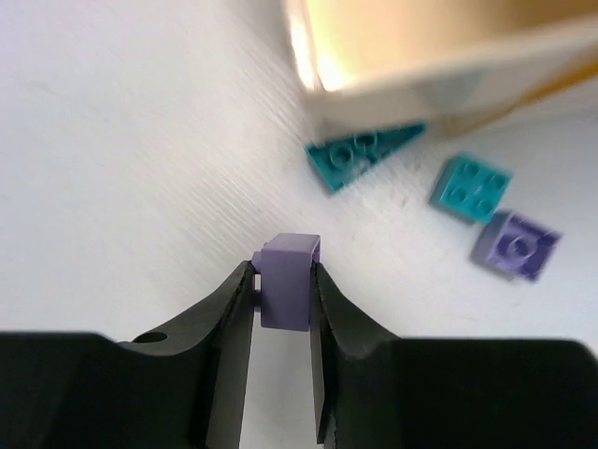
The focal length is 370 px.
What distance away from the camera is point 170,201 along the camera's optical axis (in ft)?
0.780

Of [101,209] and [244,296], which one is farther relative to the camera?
[101,209]

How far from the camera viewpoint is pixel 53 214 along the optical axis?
24.4 cm

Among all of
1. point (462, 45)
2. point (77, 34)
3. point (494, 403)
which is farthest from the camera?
point (77, 34)

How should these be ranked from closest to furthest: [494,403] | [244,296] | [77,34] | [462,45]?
[494,403] → [244,296] → [462,45] → [77,34]

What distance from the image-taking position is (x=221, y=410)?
7.8 centimetres

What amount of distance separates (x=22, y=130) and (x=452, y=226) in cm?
28.7

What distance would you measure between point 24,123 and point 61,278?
0.106m

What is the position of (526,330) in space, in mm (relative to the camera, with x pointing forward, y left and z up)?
(229, -144, -63)

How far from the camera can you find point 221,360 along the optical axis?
7.8 cm

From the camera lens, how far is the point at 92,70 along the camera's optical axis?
0.234 metres

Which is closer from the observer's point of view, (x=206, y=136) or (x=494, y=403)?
(x=494, y=403)

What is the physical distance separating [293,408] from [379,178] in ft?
0.530

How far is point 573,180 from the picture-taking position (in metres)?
0.219

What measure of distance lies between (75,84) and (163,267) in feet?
0.433

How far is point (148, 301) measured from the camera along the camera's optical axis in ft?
0.803

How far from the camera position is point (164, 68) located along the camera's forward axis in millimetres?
231

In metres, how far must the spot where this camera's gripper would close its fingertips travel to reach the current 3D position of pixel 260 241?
0.089

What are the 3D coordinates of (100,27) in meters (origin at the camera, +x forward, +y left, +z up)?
(0.231, 0.127, 0.129)

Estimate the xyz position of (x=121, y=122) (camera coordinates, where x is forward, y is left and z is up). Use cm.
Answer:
(23.5, 11.5, 7.0)

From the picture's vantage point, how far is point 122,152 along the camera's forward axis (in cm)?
23.7

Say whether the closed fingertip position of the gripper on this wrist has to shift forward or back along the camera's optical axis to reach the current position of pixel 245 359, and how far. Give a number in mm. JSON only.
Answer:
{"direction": "back", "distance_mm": 33}

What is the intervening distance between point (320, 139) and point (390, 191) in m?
0.054

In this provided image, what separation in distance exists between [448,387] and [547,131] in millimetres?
243

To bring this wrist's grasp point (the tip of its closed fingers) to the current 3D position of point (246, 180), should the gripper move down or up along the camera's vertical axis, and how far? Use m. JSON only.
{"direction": "up", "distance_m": 0.048}

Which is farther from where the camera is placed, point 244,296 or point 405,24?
point 405,24

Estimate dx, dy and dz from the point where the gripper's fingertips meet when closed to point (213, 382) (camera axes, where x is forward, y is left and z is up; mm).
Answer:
(-79, 10, -13)
